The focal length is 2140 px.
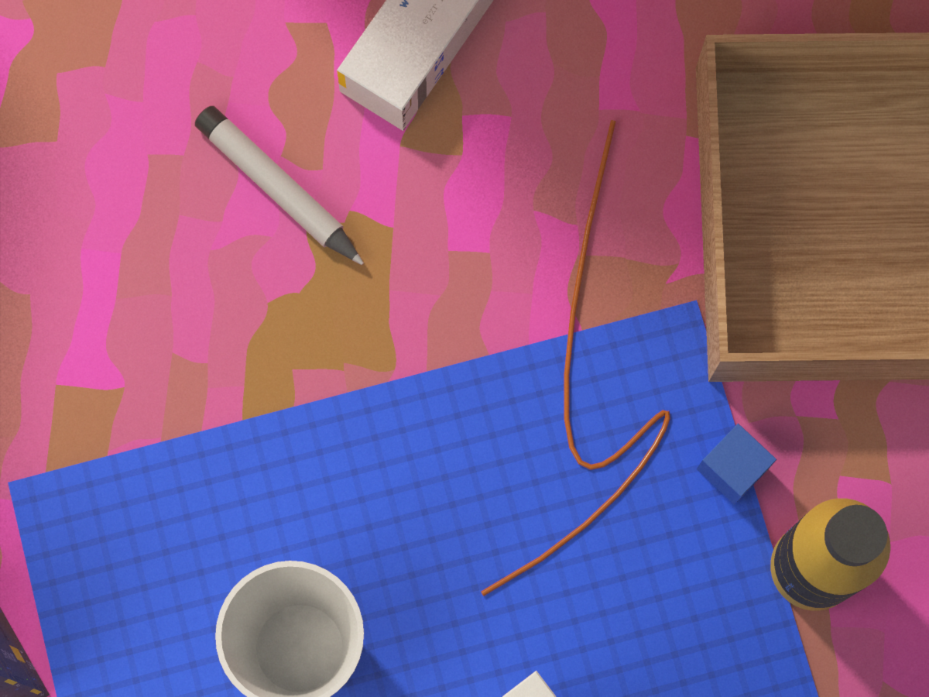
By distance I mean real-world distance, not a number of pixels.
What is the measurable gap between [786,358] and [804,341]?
2.31 inches

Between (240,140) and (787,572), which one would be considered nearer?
(787,572)

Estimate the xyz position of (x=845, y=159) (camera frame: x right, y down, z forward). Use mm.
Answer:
(226, -112, 1271)

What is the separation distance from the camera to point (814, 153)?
4.172 feet

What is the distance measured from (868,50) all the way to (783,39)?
0.178 ft

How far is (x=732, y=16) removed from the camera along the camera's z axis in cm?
129.6

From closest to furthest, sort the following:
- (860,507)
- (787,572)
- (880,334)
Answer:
1. (860,507)
2. (787,572)
3. (880,334)

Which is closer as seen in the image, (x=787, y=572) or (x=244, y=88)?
(x=787, y=572)

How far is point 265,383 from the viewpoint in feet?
4.07

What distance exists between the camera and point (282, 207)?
1256 millimetres

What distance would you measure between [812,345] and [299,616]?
0.34 metres

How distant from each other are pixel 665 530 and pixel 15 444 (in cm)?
37.7

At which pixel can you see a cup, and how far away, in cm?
(289, 632), 120.3 cm

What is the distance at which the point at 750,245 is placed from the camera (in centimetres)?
125.8

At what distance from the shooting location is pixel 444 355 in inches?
49.08

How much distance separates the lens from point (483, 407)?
4.061 feet

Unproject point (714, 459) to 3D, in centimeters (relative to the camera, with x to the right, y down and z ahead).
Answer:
(14.0, 6.2, 120.2)

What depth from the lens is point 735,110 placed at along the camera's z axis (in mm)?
1277
